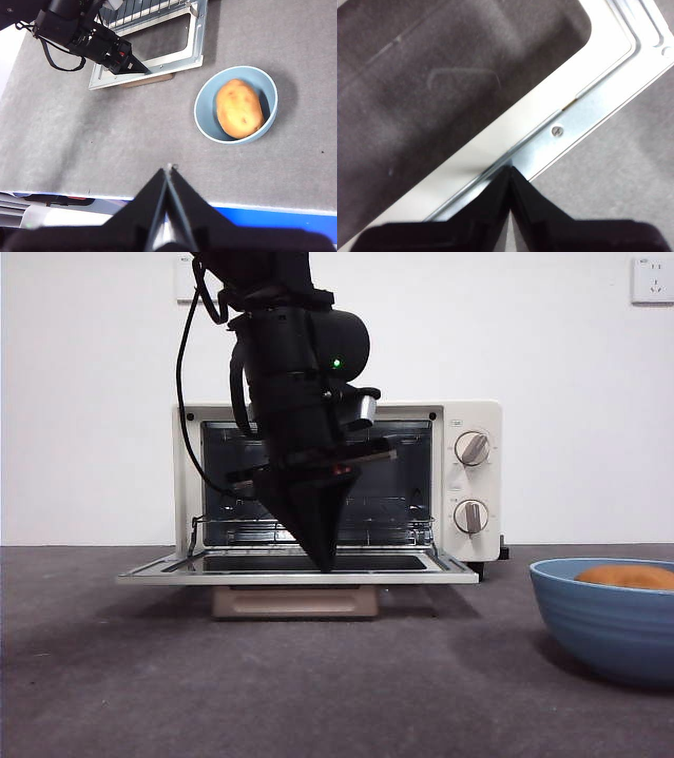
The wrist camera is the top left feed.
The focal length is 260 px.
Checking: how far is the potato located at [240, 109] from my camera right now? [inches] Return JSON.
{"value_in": 14.3}
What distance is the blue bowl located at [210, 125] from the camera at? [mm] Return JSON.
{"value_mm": 407}
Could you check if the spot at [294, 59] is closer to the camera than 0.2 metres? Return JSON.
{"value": false}
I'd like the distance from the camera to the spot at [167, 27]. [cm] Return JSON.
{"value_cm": 58.8}
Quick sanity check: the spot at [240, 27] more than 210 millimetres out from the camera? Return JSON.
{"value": true}
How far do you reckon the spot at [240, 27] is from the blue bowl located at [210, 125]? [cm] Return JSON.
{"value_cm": 20.8}
